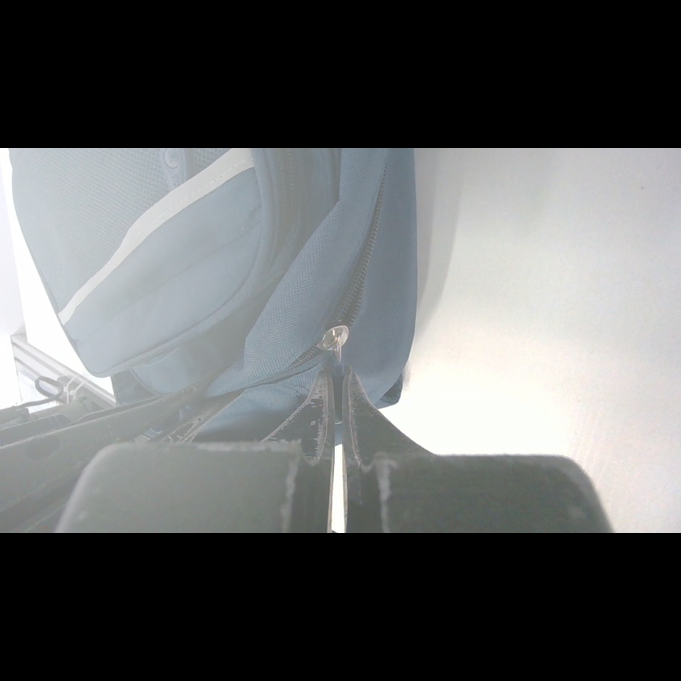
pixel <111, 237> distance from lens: 173 mm
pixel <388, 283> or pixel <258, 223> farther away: pixel <388, 283>
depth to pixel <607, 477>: 173 mm
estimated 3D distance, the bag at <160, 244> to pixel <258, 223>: 52 mm
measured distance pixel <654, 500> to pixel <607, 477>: 19 mm
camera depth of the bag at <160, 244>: 155 mm
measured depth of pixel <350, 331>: 154 mm
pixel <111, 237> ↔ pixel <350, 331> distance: 131 mm
